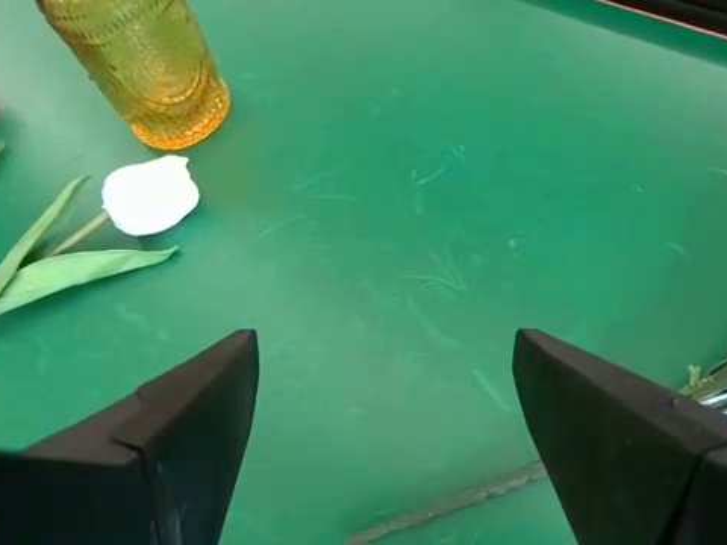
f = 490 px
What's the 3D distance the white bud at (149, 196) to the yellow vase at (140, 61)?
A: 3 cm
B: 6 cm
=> B
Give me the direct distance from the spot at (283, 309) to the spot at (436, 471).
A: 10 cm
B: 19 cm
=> A
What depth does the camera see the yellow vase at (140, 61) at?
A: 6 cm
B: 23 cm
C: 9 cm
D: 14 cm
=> B
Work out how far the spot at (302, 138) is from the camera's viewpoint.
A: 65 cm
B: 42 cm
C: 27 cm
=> C
